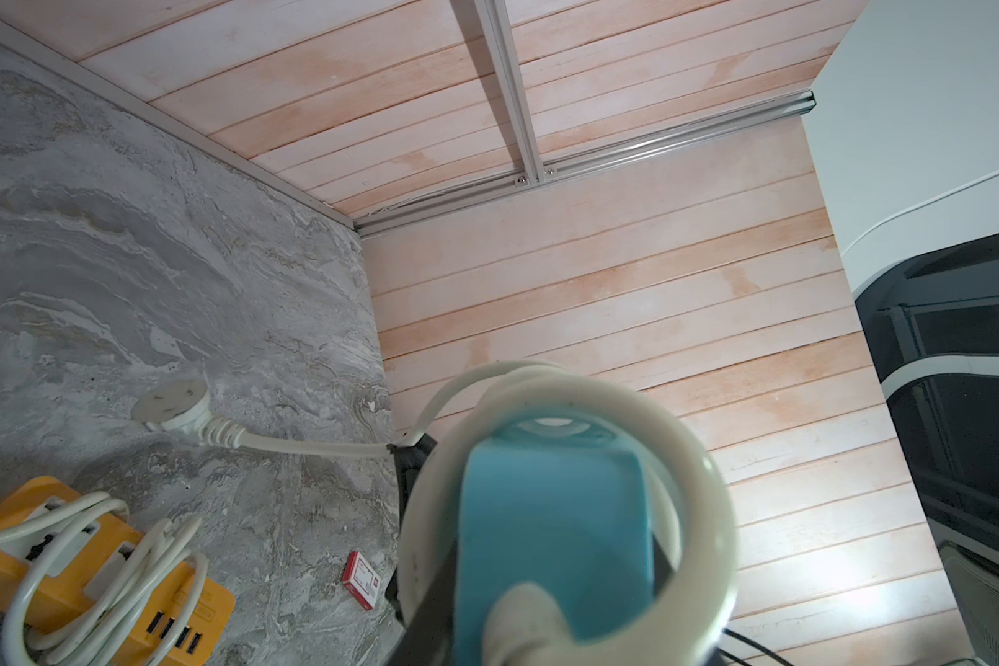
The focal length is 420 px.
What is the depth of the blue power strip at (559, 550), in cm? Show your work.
Physical size: about 3.4 cm
Opposite edges: (457, 550), (653, 550)
Size in pixels = 653 - 457 = 196 px
Depth = focal length * physical size / size in pixels = 420 * 3.4 / 196 = 7.3 cm
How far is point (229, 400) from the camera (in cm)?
43.5
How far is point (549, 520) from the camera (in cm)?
7.4
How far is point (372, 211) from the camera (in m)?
0.825
